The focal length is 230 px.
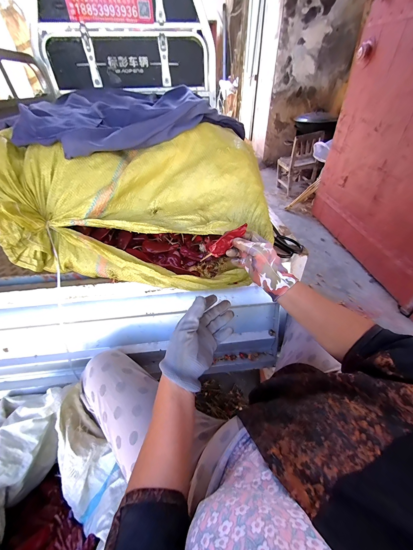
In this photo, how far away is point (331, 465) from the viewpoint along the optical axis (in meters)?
0.21

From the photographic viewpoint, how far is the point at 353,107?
1.46 metres

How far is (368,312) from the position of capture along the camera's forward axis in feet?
4.19

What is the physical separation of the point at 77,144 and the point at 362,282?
1654mm

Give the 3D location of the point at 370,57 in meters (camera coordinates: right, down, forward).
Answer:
(0.913, -1.214, 1.261)

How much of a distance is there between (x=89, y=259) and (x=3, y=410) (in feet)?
1.67

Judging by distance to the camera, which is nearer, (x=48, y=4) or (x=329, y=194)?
(x=48, y=4)

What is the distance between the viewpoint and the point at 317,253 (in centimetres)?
177.1

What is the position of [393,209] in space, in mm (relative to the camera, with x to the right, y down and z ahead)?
(1041, -368, 1260)

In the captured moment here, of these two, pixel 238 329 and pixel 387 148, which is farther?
pixel 387 148

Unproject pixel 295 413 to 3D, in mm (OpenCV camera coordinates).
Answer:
(115, 180, 294)

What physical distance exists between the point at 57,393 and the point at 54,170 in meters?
0.49

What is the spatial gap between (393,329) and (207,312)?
129.5cm

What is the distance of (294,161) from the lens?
245.2 cm

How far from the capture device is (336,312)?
379mm

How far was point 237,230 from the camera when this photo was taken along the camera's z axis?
0.44 m

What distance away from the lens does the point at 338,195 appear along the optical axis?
178.1 centimetres

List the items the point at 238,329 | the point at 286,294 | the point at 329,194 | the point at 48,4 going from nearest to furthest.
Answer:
the point at 286,294 → the point at 238,329 → the point at 48,4 → the point at 329,194

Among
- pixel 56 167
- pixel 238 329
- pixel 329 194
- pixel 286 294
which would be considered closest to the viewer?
pixel 286 294

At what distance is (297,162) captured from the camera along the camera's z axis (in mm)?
2463

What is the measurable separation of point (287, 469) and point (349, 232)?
1.81 meters

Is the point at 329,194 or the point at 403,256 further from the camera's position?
the point at 329,194

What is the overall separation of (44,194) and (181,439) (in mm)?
548
